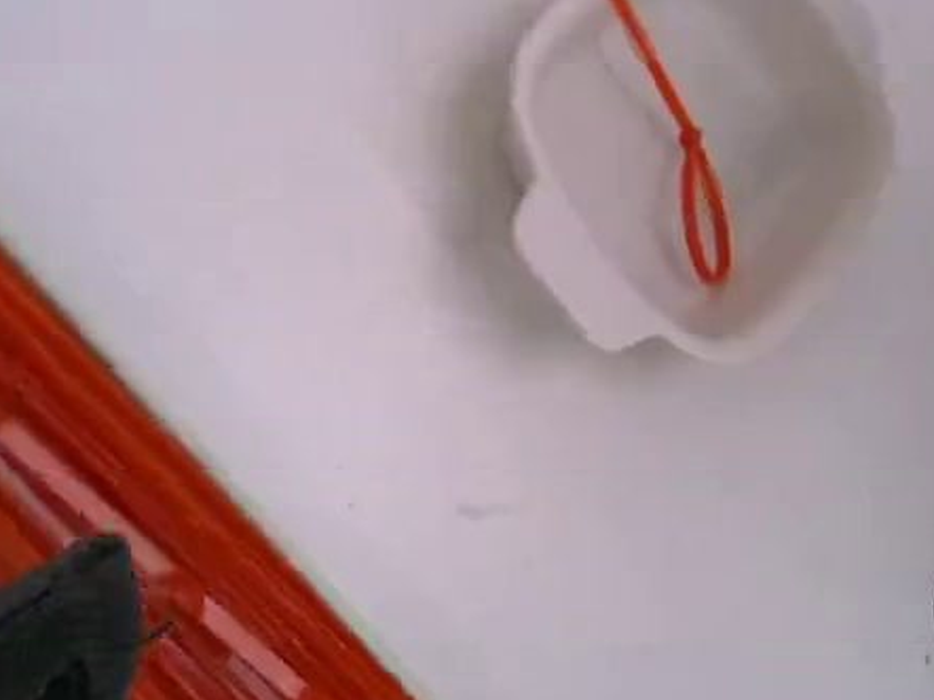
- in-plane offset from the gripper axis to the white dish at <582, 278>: Right: 1.3 cm, down: 4.3 cm.
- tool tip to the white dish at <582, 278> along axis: 16.3 cm.
